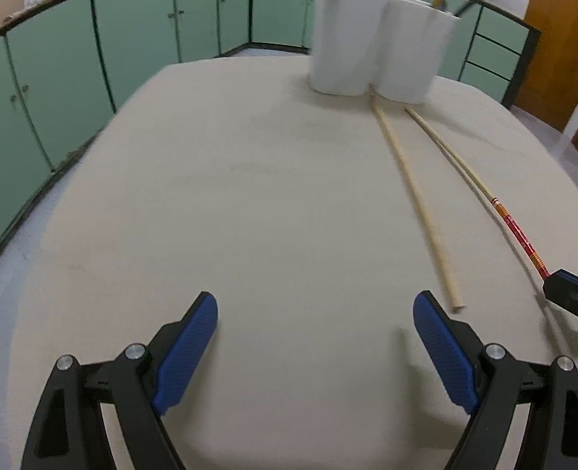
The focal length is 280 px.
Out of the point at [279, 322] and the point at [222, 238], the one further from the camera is the point at [222, 238].
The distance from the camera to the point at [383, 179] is 19 centimetres.
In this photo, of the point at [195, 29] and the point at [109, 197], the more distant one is the point at [195, 29].
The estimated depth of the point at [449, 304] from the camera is 13 centimetres.
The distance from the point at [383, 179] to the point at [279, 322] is 13 centimetres.
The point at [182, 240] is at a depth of 15 centimetres.
